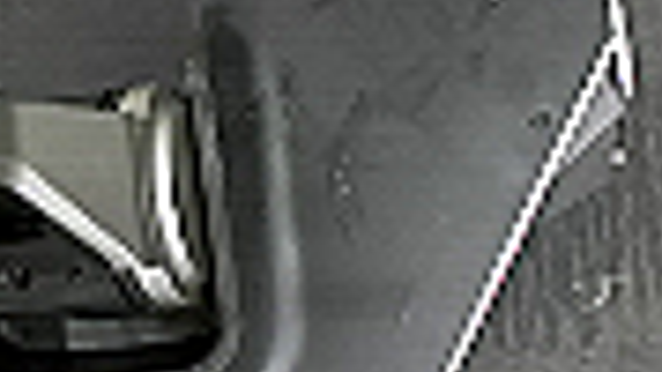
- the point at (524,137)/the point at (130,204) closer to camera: point at (130,204)
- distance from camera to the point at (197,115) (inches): 14.2
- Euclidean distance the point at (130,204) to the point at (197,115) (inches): 3.1
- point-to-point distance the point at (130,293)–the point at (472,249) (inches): 7.5
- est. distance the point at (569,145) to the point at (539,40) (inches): 2.4
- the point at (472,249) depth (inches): 14.9
